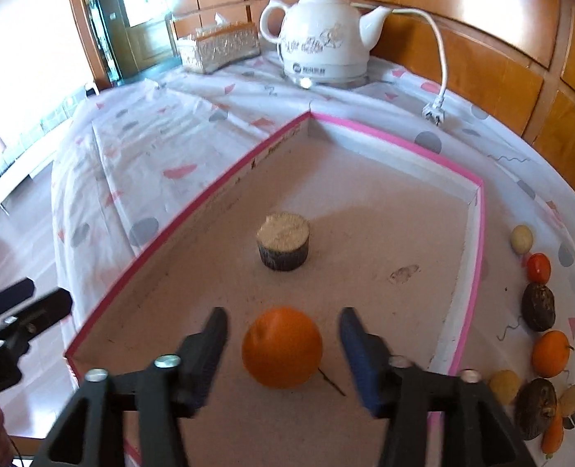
The distance between the camera and the spot at (335,124) comes out to 230 mm.
Looking at the spot at (273,323) and the spot at (206,135), what sits nearer the lens is the spot at (273,323).
The segment joining the spot at (206,135) and the spot at (417,81) has a length of 343 mm.
The depth of the spot at (373,199) is 197 mm.
The depth of the spot at (210,340) is 84 mm.
The image puts the spot at (417,81) at a depth of 325 mm.
